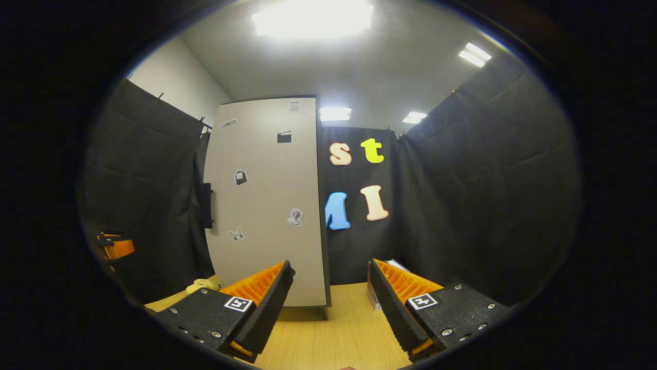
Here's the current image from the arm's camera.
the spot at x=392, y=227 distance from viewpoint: 1.041 m.
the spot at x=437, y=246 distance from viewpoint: 0.590 m.
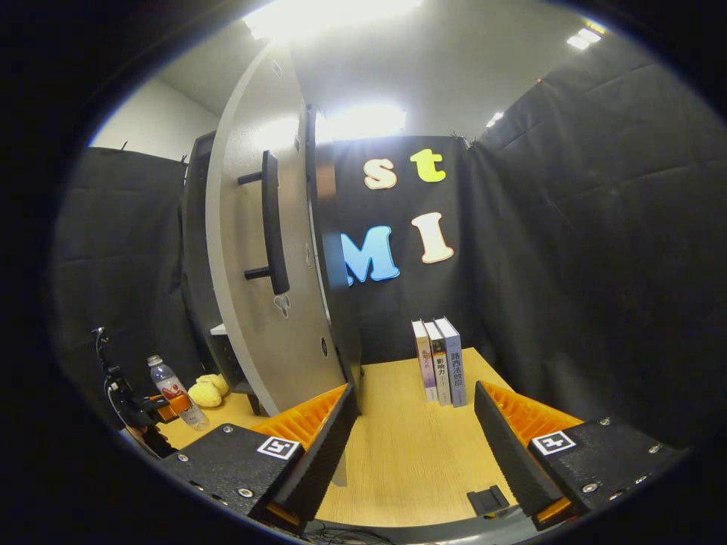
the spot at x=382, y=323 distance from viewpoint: 1.018 m.
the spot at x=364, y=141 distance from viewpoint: 1.227 m.
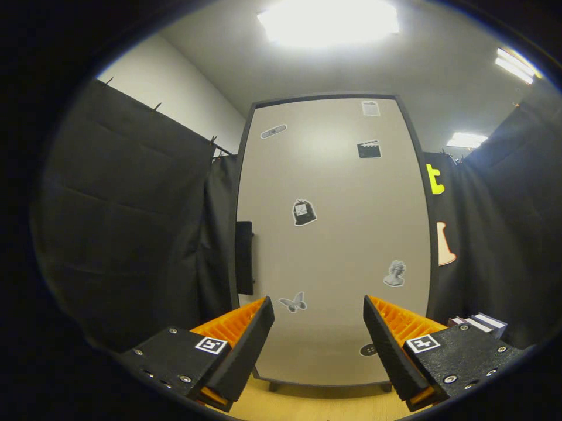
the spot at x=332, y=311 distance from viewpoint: 0.268 m.
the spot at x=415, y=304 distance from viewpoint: 0.219 m.
